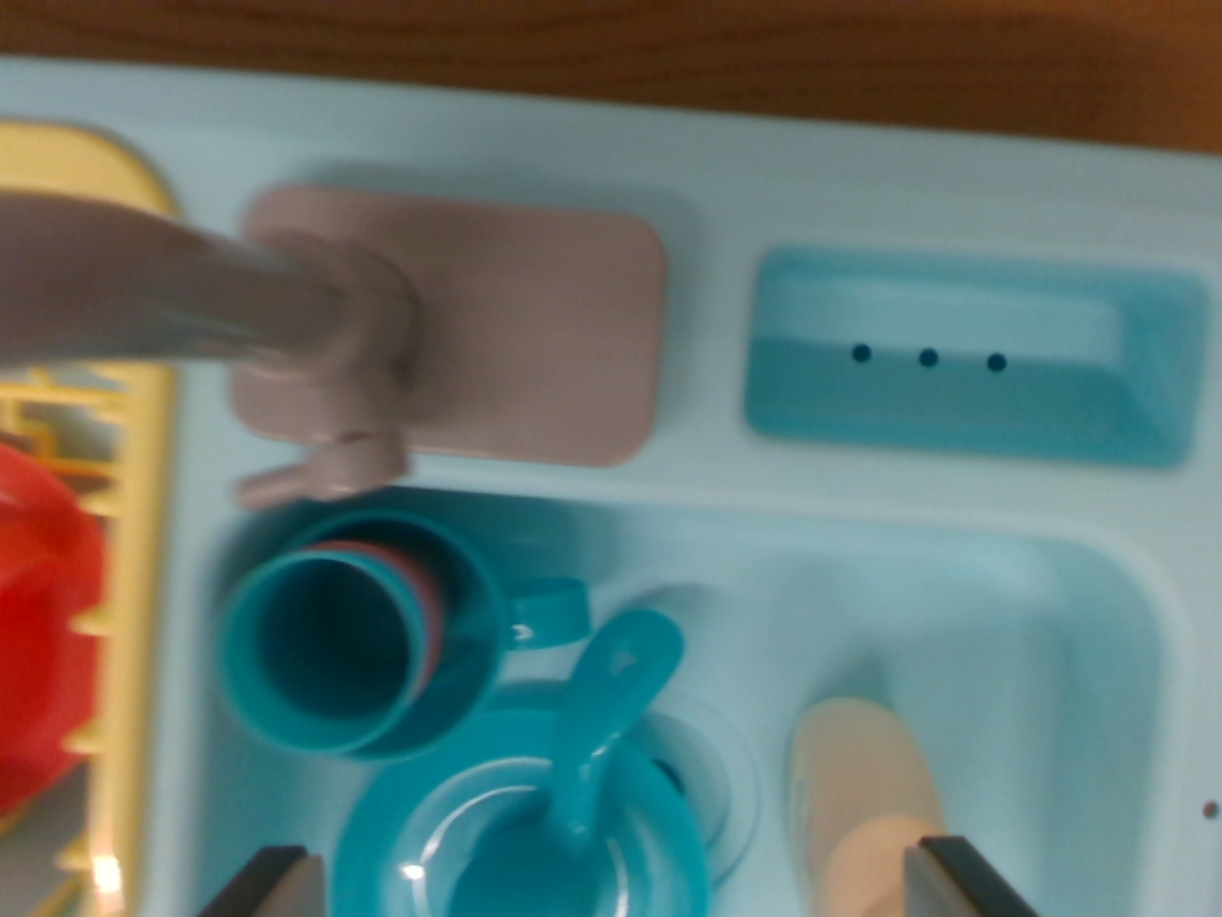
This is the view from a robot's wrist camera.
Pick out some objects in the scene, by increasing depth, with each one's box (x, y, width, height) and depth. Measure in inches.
- gray toy faucet: [0, 193, 416, 313]; 6.9 in
- yellow dish rack: [0, 122, 174, 795]; 9.3 in
- beige cylindrical object: [790, 697, 155, 220]; 9.7 in
- pink cup: [302, 541, 143, 160]; 10.0 in
- light blue toy sink: [0, 61, 1222, 856]; 10.3 in
- blue cup: [220, 510, 370, 250]; 10.7 in
- red bowl: [0, 445, 105, 369]; 11.1 in
- blue spoon: [451, 609, 233, 308]; 11.2 in
- blue bowl: [332, 709, 378, 208]; 11.9 in

